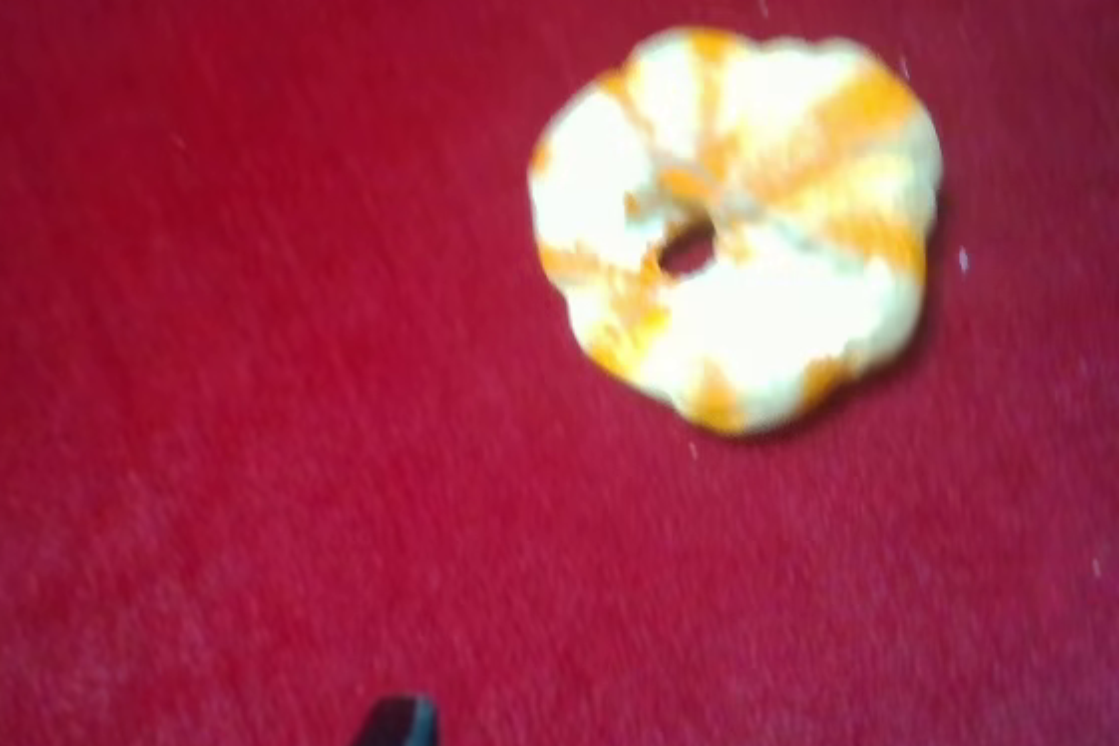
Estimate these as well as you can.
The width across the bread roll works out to 4.1 inches.
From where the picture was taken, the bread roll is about 12.6 inches away.
